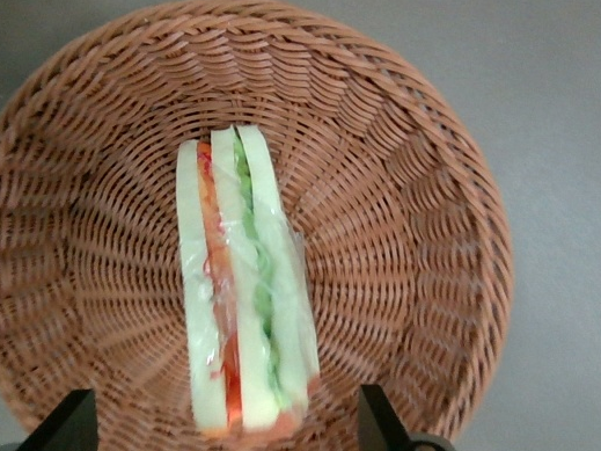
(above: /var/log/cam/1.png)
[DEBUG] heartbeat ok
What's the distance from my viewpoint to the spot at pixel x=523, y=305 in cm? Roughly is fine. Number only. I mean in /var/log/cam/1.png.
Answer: 29
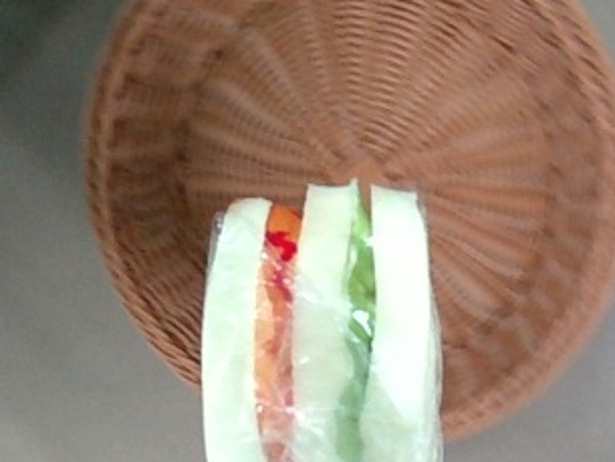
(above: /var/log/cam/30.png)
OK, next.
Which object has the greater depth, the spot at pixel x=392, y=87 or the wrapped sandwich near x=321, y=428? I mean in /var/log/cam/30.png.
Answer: spot at pixel x=392, y=87
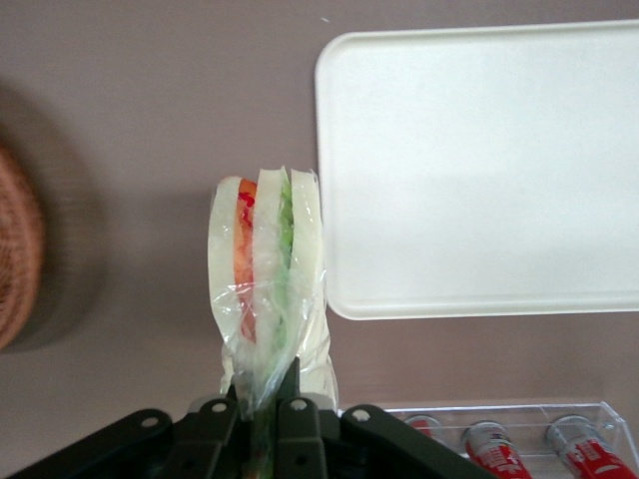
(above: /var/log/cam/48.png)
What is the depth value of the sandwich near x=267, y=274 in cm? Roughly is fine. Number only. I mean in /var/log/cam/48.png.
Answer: 15
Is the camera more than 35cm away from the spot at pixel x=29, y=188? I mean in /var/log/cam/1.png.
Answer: nope
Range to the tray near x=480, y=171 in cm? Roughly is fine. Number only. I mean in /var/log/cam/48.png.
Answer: 36
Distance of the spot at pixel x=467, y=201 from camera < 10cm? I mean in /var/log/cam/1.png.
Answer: nope
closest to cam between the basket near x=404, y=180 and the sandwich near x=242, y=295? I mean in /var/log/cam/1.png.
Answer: sandwich
